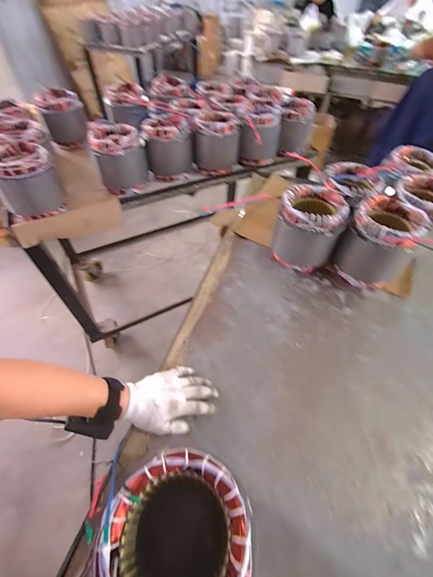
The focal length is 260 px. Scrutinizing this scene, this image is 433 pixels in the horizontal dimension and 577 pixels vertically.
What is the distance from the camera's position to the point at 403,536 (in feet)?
1.19

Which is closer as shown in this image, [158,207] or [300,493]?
[300,493]

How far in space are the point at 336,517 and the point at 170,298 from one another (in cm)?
150.9

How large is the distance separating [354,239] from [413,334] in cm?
24.0

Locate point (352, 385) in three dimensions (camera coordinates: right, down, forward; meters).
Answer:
(0.256, 0.182, 0.495)

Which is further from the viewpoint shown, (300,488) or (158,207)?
(158,207)

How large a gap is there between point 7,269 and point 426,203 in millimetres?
2178

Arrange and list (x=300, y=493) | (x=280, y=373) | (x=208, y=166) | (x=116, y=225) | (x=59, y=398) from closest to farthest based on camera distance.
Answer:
(x=59, y=398)
(x=300, y=493)
(x=280, y=373)
(x=208, y=166)
(x=116, y=225)

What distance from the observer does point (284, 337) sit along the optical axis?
21.65 inches

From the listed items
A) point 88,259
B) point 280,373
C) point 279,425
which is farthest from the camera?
point 88,259

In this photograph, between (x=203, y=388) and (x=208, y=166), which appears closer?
(x=203, y=388)

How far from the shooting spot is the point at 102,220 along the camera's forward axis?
85.6cm

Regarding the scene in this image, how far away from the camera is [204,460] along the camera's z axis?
0.28 metres

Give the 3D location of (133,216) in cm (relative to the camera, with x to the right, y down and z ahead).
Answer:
(-66.5, -58.4, 211.9)

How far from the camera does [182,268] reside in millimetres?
1894

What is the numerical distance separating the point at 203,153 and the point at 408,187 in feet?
2.06

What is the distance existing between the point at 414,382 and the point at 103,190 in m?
0.98

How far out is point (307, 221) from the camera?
0.56 m

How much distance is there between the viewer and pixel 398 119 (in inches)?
76.48

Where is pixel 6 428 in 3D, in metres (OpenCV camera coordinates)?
(-0.891, 0.594, 1.119)

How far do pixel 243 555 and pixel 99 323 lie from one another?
1.25m

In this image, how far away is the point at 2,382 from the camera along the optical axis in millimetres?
278

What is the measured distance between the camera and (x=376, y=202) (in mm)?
595
